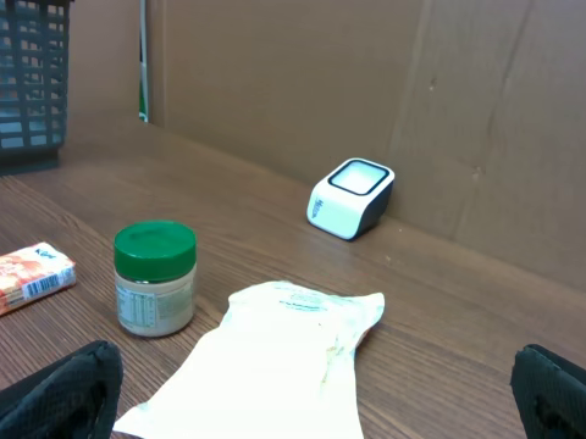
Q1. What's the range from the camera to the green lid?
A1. 328 millimetres

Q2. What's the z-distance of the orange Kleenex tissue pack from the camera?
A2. 356 millimetres

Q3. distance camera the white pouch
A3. 290 millimetres

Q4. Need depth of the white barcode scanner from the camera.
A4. 570 millimetres

